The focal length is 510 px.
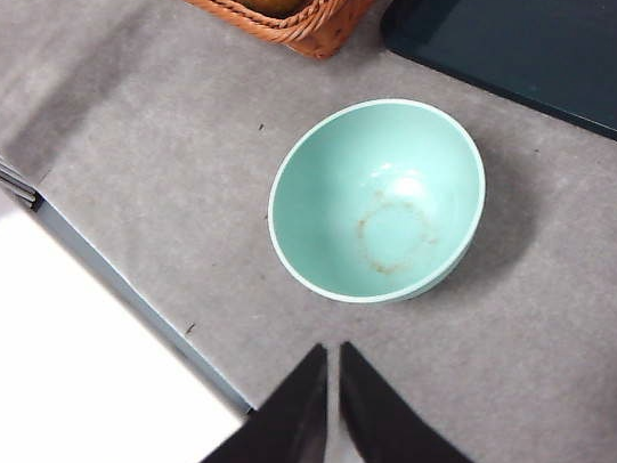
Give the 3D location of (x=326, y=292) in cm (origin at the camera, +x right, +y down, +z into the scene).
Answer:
(1.0, 3.3, 27.3)

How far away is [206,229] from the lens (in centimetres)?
37.9

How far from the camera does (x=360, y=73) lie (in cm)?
38.1

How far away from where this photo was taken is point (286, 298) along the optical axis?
0.33 metres

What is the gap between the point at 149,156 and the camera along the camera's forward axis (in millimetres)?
429

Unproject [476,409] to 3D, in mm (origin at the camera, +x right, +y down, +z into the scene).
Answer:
(88, 94, 267)

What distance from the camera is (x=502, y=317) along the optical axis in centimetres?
27.9

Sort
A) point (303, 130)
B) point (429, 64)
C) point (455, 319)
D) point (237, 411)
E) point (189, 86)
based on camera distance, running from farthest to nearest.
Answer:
1. point (189, 86)
2. point (303, 130)
3. point (429, 64)
4. point (237, 411)
5. point (455, 319)

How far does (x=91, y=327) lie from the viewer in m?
0.38

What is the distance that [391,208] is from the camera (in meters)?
0.33

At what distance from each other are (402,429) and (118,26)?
528mm

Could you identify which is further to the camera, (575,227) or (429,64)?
(429,64)

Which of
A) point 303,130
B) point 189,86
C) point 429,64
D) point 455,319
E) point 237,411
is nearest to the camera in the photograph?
point 455,319

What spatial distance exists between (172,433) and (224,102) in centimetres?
25.1

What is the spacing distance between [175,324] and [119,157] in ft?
0.54

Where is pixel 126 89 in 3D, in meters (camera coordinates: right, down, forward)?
(-0.163, -0.128, 0.473)

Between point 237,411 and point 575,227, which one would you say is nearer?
point 575,227

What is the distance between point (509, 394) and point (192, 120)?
0.31 metres

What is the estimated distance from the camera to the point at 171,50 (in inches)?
18.49

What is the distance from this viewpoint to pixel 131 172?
0.43 meters

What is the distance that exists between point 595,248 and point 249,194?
0.23 meters

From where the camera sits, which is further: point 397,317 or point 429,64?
point 429,64

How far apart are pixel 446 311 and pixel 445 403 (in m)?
0.05
